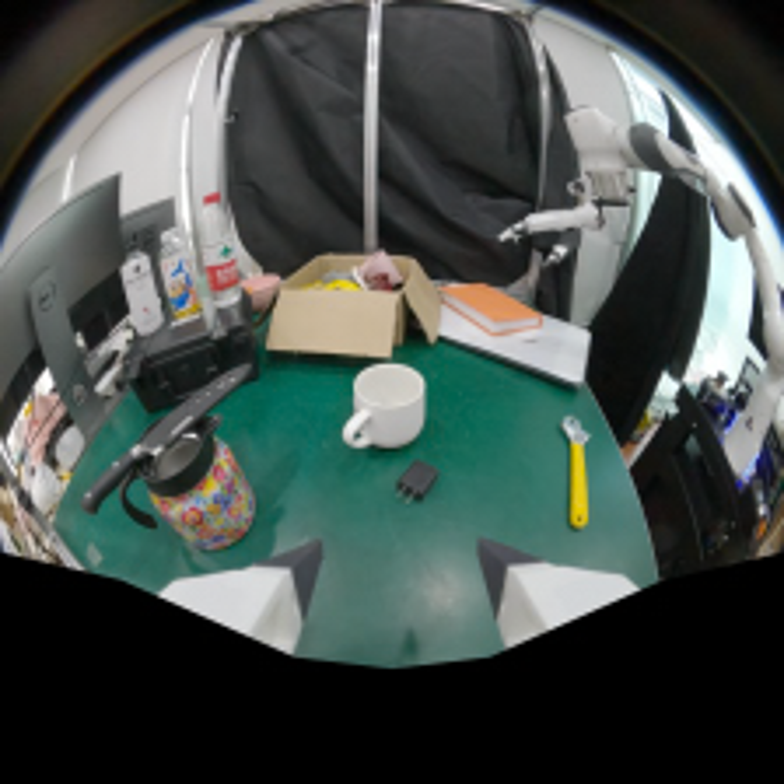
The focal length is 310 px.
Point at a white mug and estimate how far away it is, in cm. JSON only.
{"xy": [386, 407], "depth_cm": 34.8}
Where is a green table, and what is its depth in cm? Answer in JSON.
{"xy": [474, 404], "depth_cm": 48.3}
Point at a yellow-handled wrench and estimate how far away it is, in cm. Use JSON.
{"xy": [575, 474], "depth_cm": 35.4}
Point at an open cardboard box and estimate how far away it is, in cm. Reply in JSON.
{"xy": [351, 306], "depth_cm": 52.5}
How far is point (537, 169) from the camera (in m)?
0.632
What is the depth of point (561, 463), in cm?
38.2
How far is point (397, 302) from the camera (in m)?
0.523
